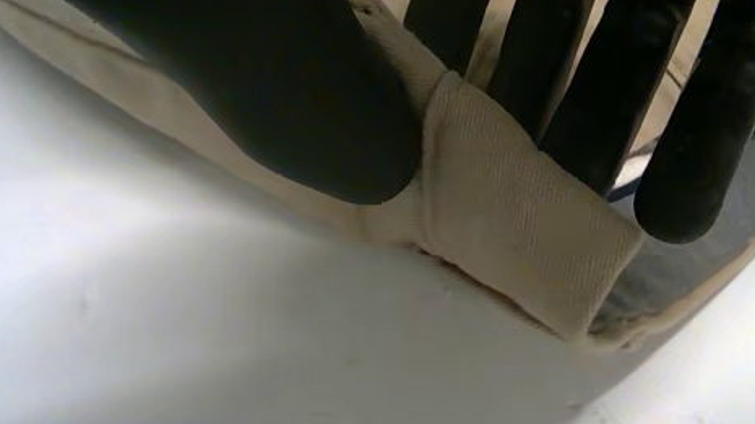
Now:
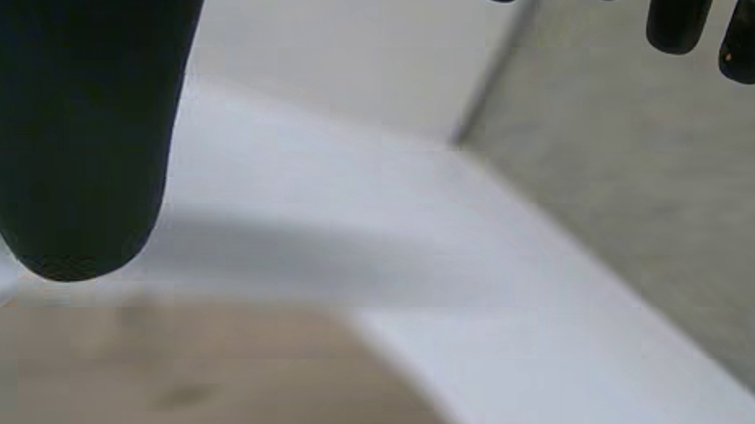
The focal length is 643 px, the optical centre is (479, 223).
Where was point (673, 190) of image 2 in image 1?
out of view
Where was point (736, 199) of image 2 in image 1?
out of view
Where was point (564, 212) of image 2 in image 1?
out of view
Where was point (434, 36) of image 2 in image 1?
out of view
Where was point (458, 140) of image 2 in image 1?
out of view
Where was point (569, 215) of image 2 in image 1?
out of view
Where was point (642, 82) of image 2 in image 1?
out of view
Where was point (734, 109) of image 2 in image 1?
out of view
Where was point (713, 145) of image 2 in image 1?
out of view
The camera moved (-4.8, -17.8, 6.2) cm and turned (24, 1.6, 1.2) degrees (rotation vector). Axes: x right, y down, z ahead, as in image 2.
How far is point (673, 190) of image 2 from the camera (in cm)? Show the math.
Same point in image 1: out of view, so can't triangulate
Depth ≈ 74.0 cm
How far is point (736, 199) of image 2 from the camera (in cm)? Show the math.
Same point in image 1: out of view, so can't triangulate
Depth ≈ 68.9 cm
